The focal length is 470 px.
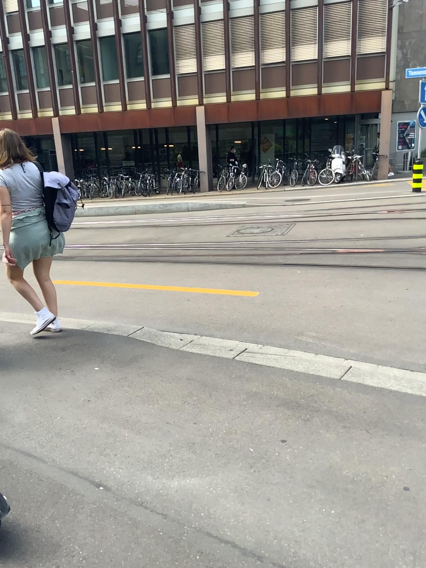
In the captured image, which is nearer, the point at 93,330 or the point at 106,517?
the point at 106,517

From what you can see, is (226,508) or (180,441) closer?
(226,508)

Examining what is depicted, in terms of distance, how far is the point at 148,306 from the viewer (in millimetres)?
4895

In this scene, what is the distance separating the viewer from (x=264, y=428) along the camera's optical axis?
2.47 meters

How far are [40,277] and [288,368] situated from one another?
2.32 metres

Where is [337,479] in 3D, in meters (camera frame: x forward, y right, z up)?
(2.06, 0.55, -0.88)

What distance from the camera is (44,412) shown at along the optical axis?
274 centimetres

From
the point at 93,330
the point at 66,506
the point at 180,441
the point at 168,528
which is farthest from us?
the point at 93,330

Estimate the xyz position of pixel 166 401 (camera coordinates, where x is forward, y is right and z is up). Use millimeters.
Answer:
(2805, -272, -738)

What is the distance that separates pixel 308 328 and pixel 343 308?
1.80 feet

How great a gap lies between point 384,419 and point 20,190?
119 inches

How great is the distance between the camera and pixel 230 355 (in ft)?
11.3

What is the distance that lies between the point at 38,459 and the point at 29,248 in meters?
1.96

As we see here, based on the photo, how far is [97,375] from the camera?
3.20m

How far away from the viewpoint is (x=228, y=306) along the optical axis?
466cm

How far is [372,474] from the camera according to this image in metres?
2.07

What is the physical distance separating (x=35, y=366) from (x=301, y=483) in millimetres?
2164

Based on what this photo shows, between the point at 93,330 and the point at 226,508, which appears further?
the point at 93,330

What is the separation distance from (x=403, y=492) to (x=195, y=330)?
2.33 meters

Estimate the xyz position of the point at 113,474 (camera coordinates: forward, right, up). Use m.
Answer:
(2.17, -0.46, -0.91)

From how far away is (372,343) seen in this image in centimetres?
353

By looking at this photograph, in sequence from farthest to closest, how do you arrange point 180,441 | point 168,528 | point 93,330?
point 93,330, point 180,441, point 168,528

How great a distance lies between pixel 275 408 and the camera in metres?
2.67
